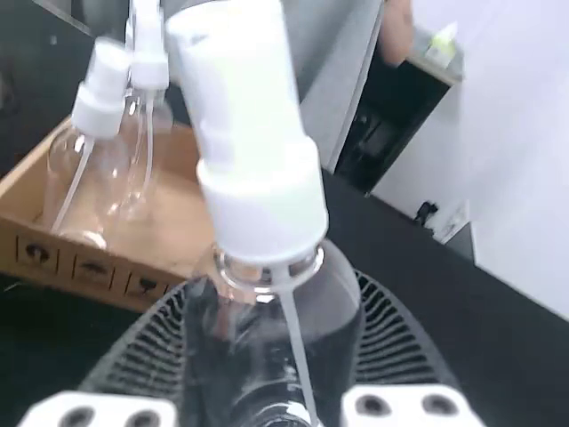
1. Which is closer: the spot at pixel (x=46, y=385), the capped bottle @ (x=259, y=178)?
capped bottle @ (x=259, y=178)
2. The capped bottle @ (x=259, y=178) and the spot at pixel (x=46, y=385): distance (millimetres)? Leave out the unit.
205
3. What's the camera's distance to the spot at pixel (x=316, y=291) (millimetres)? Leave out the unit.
88
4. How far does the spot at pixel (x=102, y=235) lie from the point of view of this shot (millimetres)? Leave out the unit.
285
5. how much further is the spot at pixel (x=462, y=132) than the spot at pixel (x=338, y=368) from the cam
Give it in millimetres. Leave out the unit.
977
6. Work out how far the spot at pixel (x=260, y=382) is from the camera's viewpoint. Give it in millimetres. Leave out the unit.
88
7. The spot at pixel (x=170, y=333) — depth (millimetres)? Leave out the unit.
95
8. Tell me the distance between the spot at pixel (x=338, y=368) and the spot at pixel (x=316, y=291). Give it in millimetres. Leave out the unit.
18
